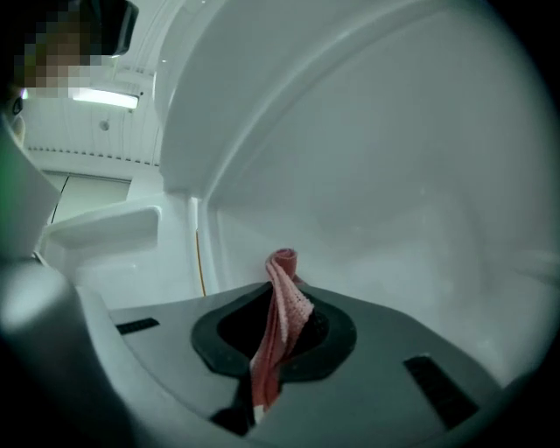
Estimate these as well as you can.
### I'm trying to figure out if the point at (x=181, y=190) or the point at (x=312, y=215) is closer to the camera. Which? Tell me briefly.
the point at (x=181, y=190)

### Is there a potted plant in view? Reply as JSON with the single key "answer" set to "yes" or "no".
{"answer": "no"}

### need distance the point at (x=291, y=135) to the white cabinet wall at (x=394, y=220)
I need it in cm. Tell me briefly.
My estimate is 15.7 centimeters.

### So how far away from us is the white cabinet wall at (x=394, y=220) in this picture (cm)? Tell me briefly.
Somewhere near 13.4 centimeters.

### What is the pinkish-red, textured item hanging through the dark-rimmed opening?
It is a piece of cloth that looks like a small towel or rag.

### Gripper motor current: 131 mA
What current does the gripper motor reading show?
131 mA

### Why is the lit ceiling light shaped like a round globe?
The lit ceiling light isn't a round globe; it is a long, straight strip.

